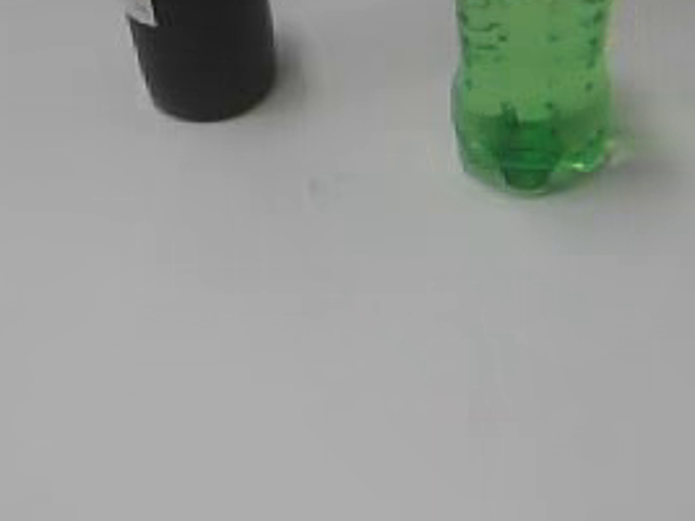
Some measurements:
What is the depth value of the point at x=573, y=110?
0.475 meters
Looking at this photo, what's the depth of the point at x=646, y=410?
0.421 meters
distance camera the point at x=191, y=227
0.505 meters
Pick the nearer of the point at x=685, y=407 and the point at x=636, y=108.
the point at x=685, y=407
